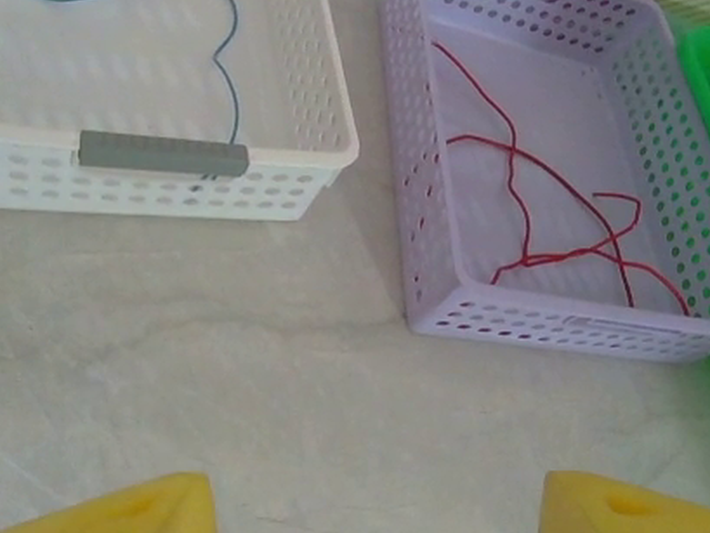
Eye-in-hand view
Q1. What's the distance to the purple basket at (414, 177) from the camera position? Measure in centimetres. Roughly is fine.
A1. The depth at the purple basket at (414, 177) is 44cm.

Q2. Depth of the white basket at (139, 186) from the viewer? Measure in centimetres. Roughly is fine.
A2. Looking through the camera, the white basket at (139, 186) is about 36cm away.

Q3. I'm wondering how far the white basket at (139, 186) is from the purple basket at (414, 177). Measure in centimetres. Roughly is fine.
A3. distance from the purple basket at (414, 177) to the white basket at (139, 186) is roughly 17cm

Q4. Of pixel (363, 356) and pixel (87, 153), which sits deeper in the scene?
A4. Ranking pixel (363, 356) and pixel (87, 153) by depth, the farther comes out as pixel (363, 356).

Q5. Depth estimate for pixel (462, 157), please. Measure in centimetres. Roughly is fine.
A5. From the viewpoint of this photo, pixel (462, 157) is 52cm away.

Q6. For the log: distance between pixel (257, 26) and pixel (417, 118)? Measure in centimetres. Roughly is fine.
A6. A string stretched from pixel (257, 26) to pixel (417, 118) would measure 15cm.

Q7. Where along the depth axis is pixel (269, 511), counting from the camera? Measure in centimetres. Roughly is fine.
A7. Relative to the camera, pixel (269, 511) sits at a depth of 35cm.

Q8. What's the length of the vector from pixel (87, 153) to pixel (66, 25)? Measure in centimetres. Roughly is fine.
A8. The segment joining pixel (87, 153) and pixel (66, 25) has a length of 18cm.

